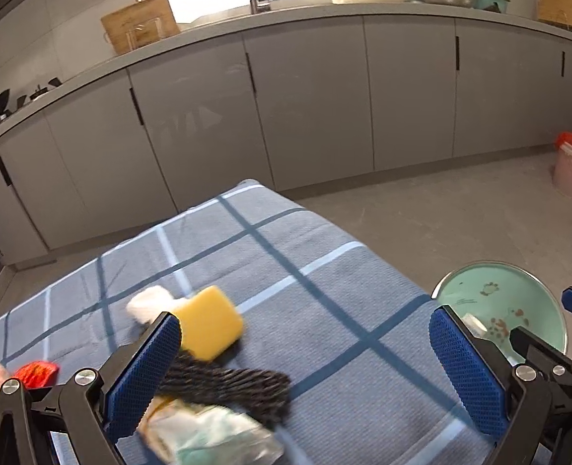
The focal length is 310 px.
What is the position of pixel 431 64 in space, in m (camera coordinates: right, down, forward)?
(0.572, -0.666, 0.986)

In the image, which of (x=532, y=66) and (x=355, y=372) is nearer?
(x=355, y=372)

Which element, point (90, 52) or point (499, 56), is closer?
point (499, 56)

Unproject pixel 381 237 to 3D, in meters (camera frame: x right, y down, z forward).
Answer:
(0.342, 0.020, 1.071)

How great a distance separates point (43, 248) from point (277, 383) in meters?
1.68

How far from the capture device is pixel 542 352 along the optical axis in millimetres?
114

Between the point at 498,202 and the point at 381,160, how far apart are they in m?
0.56

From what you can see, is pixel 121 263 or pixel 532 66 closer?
pixel 121 263

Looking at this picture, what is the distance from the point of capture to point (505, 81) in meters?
1.03

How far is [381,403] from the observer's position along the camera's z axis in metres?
0.20

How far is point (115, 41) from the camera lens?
112.9 centimetres

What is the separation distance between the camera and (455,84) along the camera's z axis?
3.407 ft

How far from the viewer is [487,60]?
0.97m

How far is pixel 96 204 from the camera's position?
3.871 feet

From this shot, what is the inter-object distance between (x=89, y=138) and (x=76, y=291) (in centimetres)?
93.6

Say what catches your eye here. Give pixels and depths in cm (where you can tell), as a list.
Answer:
- white tissue wad [147, 307]: 28.7 cm
- yellow sponge [212, 329]: 24.1 cm
- red wrapper [35, 374]
- blue checked tablecloth [331, 287]: 29.7 cm
- black mesh scourer [232, 389]
- crumpled white-green wrapper [212, 446]: 14.9 cm

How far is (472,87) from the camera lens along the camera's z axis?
3.439ft

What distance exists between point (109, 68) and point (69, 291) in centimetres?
90.0
